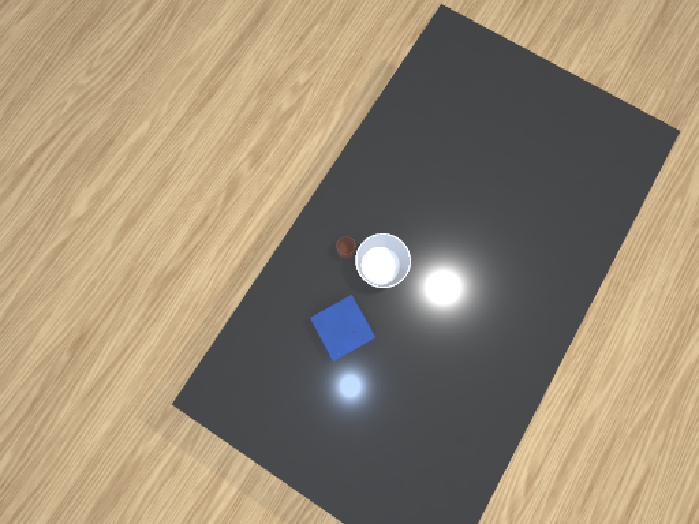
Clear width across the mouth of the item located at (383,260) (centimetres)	14.4
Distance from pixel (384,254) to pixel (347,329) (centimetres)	25.0
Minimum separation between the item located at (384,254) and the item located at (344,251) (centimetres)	1.3
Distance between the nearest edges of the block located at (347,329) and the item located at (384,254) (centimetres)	5.3
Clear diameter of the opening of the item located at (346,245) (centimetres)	5.1
